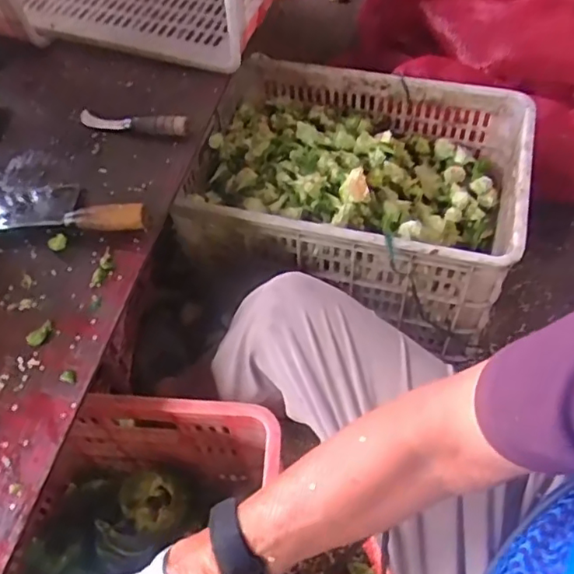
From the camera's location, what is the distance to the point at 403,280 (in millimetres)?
863

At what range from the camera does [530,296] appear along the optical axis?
1058mm

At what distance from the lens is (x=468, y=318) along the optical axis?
89.5 cm

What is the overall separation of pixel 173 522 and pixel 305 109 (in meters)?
0.690

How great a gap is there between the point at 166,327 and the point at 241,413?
0.388 meters

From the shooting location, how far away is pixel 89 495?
0.819 m

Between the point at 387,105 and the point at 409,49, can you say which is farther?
the point at 409,49

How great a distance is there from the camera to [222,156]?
97.8 centimetres

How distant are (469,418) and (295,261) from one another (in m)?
0.542

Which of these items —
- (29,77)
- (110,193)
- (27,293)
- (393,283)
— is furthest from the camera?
(29,77)

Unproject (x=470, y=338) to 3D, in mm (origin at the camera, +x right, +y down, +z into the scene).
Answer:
(298, 84, 936)

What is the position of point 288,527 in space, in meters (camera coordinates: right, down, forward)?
(0.001, 0.164, 0.395)

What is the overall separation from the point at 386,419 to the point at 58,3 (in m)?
0.977

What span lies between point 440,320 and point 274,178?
34.3 cm

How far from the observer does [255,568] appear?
390 mm

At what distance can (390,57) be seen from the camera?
1.385 m

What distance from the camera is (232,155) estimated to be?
976mm

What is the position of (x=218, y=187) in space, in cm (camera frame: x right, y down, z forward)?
(-11.6, -16.8, 97.9)

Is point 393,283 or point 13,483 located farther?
point 393,283

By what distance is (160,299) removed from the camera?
103.4 centimetres

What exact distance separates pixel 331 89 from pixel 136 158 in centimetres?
38.4

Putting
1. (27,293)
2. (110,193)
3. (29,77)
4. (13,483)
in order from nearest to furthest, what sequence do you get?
(13,483) < (27,293) < (110,193) < (29,77)

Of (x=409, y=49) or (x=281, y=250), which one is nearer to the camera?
(x=281, y=250)
